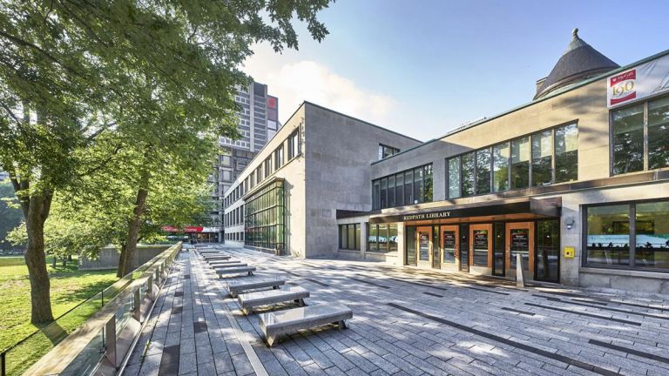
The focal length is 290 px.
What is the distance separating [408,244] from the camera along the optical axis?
17.7 meters

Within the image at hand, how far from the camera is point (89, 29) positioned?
447 cm

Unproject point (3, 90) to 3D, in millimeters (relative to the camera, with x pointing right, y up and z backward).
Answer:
(-7568, 2238, -6582)

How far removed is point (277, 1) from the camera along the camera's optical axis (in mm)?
5457

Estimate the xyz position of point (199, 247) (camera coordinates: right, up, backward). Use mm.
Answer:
(-20761, -9205, -44469)

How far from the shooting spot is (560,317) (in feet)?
22.9

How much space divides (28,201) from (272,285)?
1026 cm

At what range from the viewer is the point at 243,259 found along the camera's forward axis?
22.1 metres

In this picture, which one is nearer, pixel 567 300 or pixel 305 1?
pixel 305 1

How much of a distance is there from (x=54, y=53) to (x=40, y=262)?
8.85 m

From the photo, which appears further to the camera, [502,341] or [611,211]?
[611,211]

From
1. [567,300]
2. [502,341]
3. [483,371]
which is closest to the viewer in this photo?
[483,371]

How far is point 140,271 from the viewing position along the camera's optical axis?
7.54 meters

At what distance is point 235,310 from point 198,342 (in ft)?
7.10

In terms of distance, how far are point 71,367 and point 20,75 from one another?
233 inches

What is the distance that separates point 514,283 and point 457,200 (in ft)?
18.4

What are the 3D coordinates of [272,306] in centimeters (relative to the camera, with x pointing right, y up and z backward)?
(-171, -326, -791)

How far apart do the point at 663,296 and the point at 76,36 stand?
54.4ft

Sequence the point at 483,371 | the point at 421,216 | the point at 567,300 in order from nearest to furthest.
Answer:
the point at 483,371 → the point at 567,300 → the point at 421,216

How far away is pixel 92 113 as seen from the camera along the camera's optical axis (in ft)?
26.4

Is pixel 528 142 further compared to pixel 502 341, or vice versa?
pixel 528 142

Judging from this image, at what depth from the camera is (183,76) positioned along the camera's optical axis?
5.01 meters

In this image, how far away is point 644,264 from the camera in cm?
959
